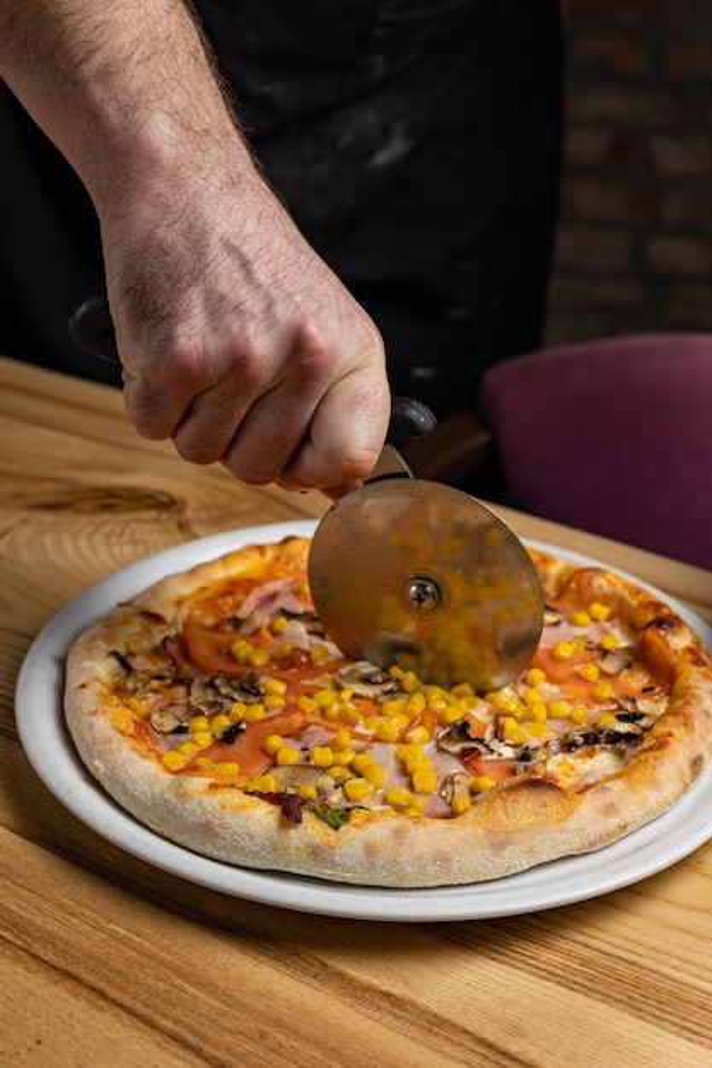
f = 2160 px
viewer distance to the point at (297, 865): 75.3 cm.
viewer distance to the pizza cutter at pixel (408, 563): 85.2 cm.
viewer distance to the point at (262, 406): 82.3 cm.
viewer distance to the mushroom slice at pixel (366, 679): 85.9 cm.
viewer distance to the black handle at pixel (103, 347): 84.3 cm.
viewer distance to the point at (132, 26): 85.0 cm.
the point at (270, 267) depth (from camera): 81.2 cm.
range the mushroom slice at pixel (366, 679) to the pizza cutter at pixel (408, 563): 5.0 cm.
